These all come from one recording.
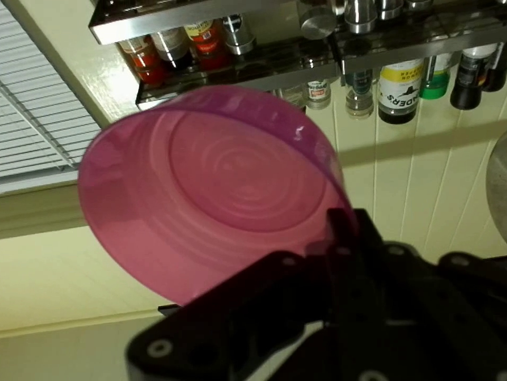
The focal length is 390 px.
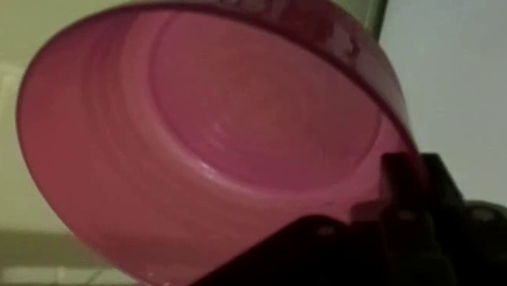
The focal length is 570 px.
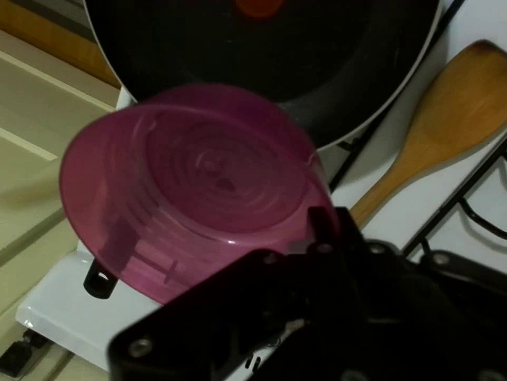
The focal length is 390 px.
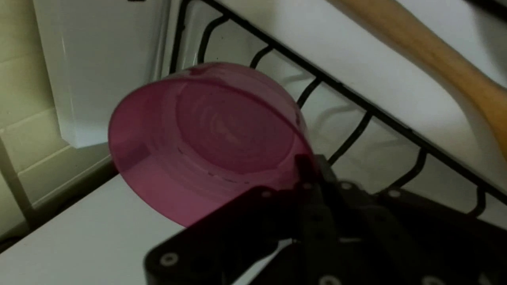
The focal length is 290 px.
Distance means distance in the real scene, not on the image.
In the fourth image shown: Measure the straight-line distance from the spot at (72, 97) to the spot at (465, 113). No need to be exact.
16 in
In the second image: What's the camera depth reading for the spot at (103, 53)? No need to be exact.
7 in
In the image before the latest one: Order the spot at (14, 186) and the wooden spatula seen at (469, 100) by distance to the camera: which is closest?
the wooden spatula seen at (469, 100)
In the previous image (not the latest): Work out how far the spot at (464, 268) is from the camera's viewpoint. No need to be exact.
5 in
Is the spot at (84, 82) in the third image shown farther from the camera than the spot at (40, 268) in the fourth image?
yes
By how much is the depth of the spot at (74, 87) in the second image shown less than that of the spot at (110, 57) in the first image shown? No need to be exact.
19 in
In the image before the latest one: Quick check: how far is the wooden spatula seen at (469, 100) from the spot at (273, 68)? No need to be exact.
7 in
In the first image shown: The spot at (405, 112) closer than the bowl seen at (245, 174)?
no
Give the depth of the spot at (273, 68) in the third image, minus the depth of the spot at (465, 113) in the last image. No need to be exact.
4 in
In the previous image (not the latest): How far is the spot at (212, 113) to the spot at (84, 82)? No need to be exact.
57 in
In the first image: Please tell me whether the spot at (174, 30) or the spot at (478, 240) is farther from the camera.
the spot at (478, 240)
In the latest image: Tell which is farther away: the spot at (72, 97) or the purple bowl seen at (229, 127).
the spot at (72, 97)
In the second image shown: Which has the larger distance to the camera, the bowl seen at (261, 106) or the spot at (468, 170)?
the spot at (468, 170)
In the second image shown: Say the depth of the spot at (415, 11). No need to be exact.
26 in
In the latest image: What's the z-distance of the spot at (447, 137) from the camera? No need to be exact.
10 in
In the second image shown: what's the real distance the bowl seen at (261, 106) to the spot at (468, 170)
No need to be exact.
18 in
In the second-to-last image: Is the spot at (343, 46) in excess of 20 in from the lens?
no
